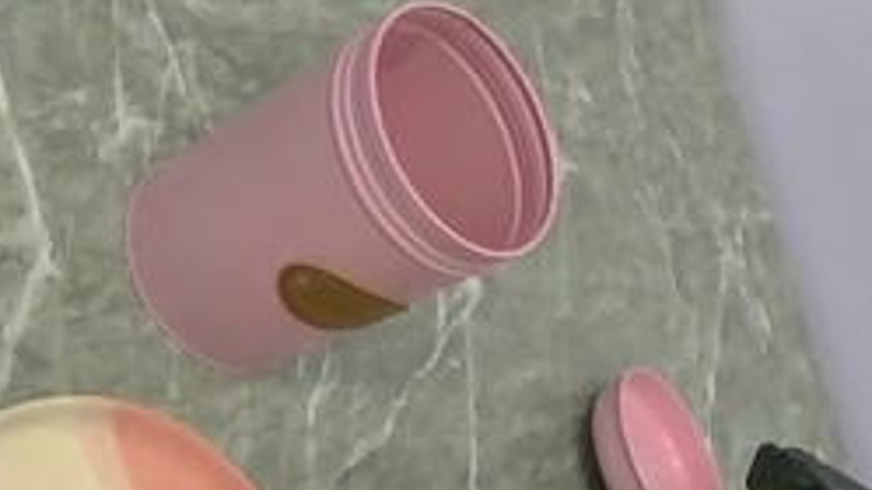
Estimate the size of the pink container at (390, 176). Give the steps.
Real size ~ 18.5 cm
Edge pixels: (140, 292), (534, 95)
Size in the image = sqrt((534 - 140)**2 + (292 - 95)**2) = 441 px
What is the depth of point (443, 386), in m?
0.705
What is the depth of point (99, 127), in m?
0.600
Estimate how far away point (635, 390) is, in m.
0.796
